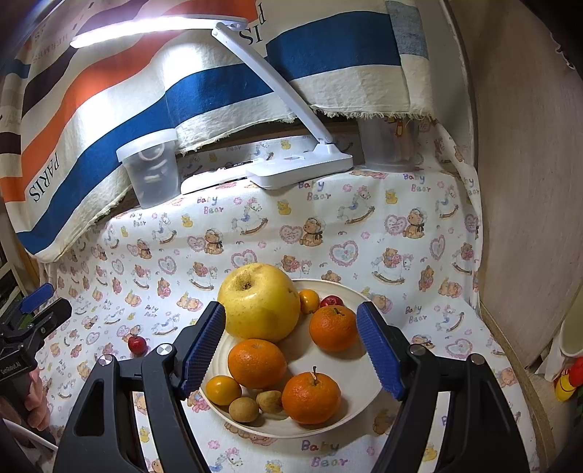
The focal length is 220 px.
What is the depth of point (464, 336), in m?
0.191
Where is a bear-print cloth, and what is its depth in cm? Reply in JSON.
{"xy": [399, 238], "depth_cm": 25.2}
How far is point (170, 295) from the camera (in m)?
0.315
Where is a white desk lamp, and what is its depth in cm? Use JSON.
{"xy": [327, 160], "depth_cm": 25.7}
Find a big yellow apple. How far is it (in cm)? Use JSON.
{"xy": [259, 298], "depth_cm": 19.5}
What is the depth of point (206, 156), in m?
0.357
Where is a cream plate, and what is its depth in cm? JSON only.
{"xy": [351, 368], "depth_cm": 18.2}
